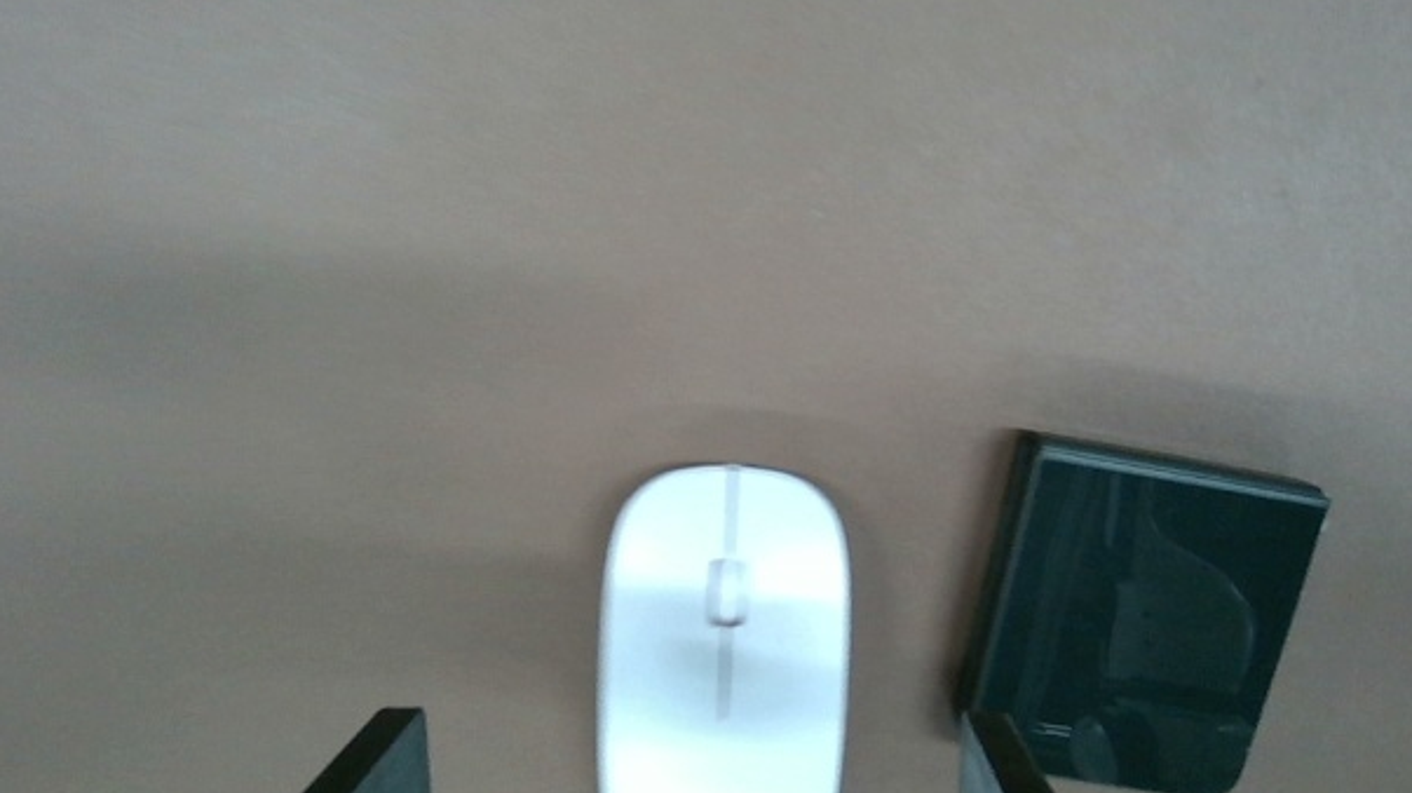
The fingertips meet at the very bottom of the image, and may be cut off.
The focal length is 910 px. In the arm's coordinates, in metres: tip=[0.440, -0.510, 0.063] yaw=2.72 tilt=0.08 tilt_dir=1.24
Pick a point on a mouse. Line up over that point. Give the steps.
Mouse: pixel (728, 564)
Going straight down, the gripper lands at: (706, 673)
Offset right in the picture ≈ 0.006 m
Offset up in the picture ≈ 0.026 m
Picture right, in the arm's axes = (cos(yaw), sin(yaw)) = (cos(2.72), sin(2.72)) = (-0.912, 0.409)
Picture up, in the arm's axes = (-sin(yaw), cos(yaw)) = (-0.409, -0.912)
Move = offset right × picture right + offset up × picture up = 0.006 × (-0.912, 0.409) + 0.026 × (-0.409, -0.912) = (-0.016, -0.021) m
Goal = tip + move = (0.440, -0.510) + (-0.016, -0.021) = (0.424, -0.531) m
Distance to move = √((-0.016)² + (-0.021)²) = 0.026 m
Lined up before moving (within 0.02 m)? 0.026 ≥ 0.02, so no
